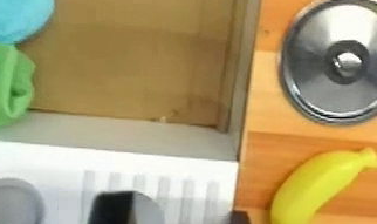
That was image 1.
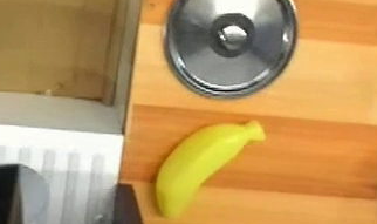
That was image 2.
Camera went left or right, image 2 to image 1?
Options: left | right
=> left
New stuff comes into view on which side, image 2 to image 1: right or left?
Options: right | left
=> left
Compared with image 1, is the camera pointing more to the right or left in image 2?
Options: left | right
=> right
